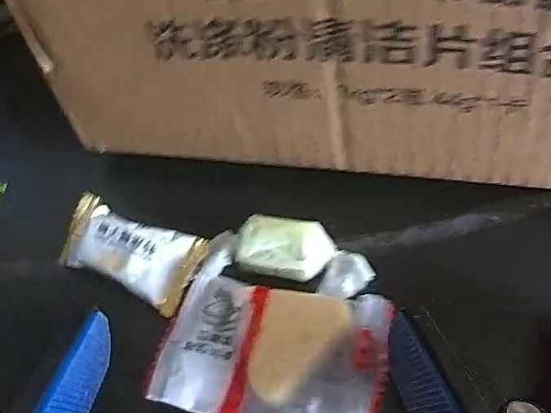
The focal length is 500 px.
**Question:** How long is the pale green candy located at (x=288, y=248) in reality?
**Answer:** roughly 2.8 cm

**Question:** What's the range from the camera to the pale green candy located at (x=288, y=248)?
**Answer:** roughly 14.4 cm

